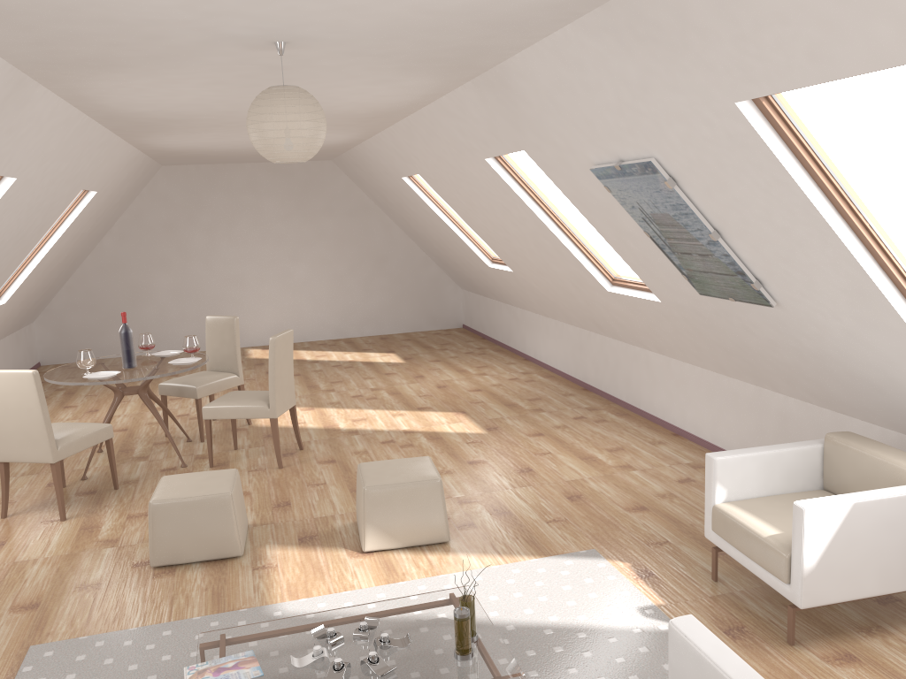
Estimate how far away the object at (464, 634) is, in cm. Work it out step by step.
Edge pixels: (461, 606), (464, 661)
True size ≈ 20.9 cm
Size in pixels = √((464 − 461)² + (661 − 606)²) = 55 px
Focal length ≈ 780 px
Distance from the camera = focal length × true size ÷ size in pixels = 780 × 20.9 ÷ 55 = 296.4 cm
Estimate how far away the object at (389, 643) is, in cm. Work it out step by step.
Edge pixels: (373, 641), (411, 641)
True size ≈ 15.0 cm
Size in pixels = 411 − 373 = 38 px
Distance from the camera = focal length × true size ÷ size in pixels = 780 × 15.0 ÷ 38 = 307.9 cm
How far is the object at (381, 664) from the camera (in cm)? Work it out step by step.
Edge pixels: (363, 656), (387, 676)
True size ≈ 11.4 cm
Size in pixels = √((387 − 363)² + (676 − 656)²) = 31 px
Distance from the camera = focal length × true size ÷ size in pixels = 780 × 11.4 ÷ 31 = 286.8 cm
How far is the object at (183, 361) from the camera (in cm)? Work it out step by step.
Edge pixels: (168, 363), (202, 359)
True size ≈ 26.4 cm
Size in pixels = √((202 − 168)² + (363 − 359)²) = 34 px
Distance from the camera = focal length × true size ÷ size in pixels = 780 × 26.4 ÷ 34 = 605.6 cm
